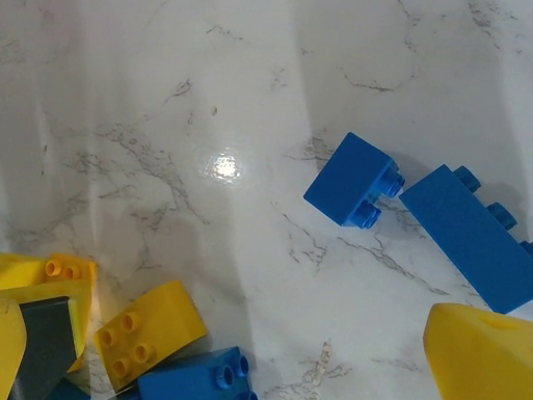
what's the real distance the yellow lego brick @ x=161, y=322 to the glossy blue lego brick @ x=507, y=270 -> 14.8cm
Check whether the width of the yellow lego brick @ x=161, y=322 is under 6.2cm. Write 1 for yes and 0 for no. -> 1
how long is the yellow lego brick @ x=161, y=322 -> 5.5cm
